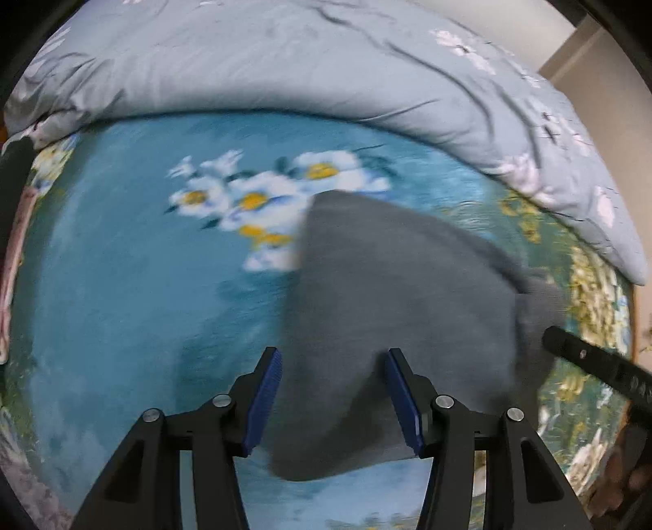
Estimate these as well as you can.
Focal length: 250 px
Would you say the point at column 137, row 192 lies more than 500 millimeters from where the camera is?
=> no
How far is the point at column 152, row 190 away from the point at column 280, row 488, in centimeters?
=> 31.0 centimeters
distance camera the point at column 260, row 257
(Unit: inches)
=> 8.0 inches
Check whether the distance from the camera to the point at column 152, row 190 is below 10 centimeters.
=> no
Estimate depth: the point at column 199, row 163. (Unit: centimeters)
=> 21.2 centimeters
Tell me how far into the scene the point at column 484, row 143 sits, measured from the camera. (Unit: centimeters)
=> 24.0 centimeters
